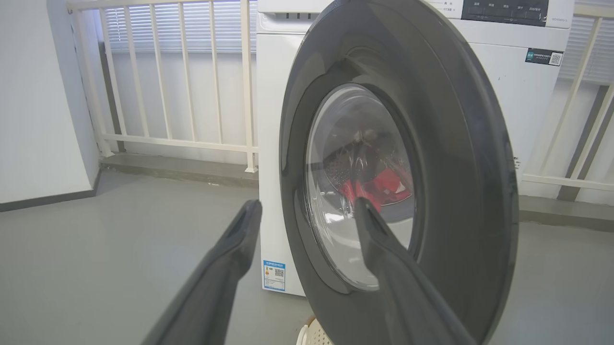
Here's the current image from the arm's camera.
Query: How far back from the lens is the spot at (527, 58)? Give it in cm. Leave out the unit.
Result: 40.9
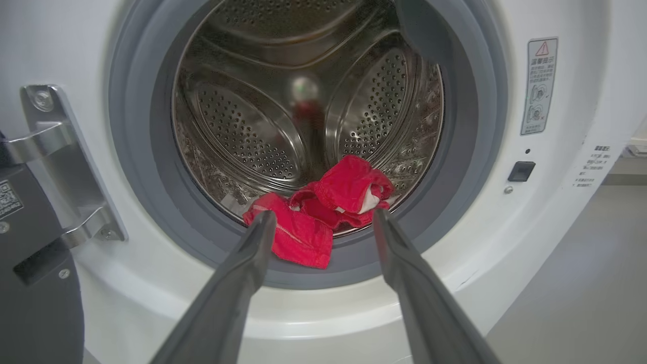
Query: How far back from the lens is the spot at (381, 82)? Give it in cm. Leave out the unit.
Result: 48.3
